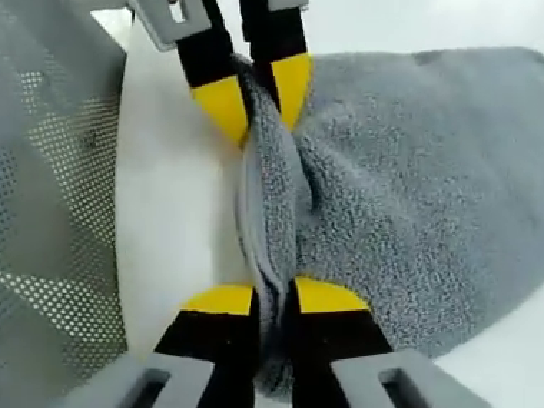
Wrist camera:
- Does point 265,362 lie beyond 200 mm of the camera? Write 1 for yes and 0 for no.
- 0
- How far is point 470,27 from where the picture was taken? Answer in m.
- 0.232 m
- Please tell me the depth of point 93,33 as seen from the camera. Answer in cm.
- 16.6 cm
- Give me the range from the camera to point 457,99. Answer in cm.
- 16.3 cm
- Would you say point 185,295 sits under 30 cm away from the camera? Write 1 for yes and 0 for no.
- 1
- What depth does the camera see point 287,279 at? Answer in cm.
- 11.7 cm
